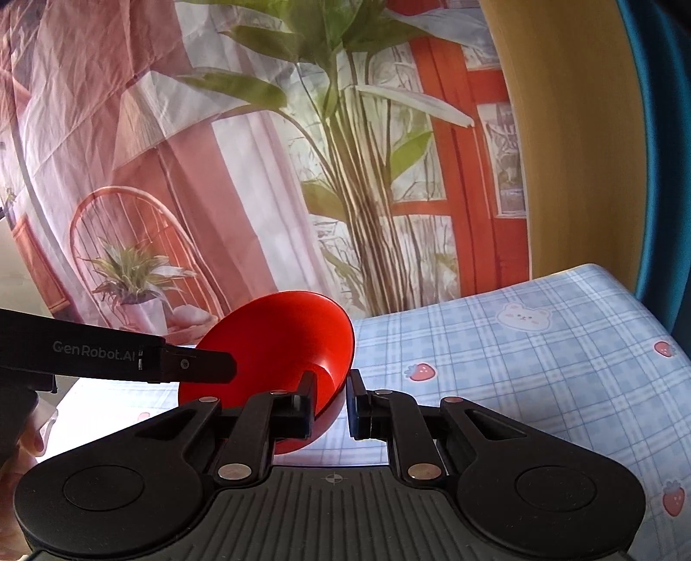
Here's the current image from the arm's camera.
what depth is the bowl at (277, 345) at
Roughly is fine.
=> 22 centimeters
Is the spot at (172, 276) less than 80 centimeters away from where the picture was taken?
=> yes
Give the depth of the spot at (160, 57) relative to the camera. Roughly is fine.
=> 34 centimeters
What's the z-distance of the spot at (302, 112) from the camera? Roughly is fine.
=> 37 centimeters
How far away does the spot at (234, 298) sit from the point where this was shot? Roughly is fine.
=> 58 centimeters
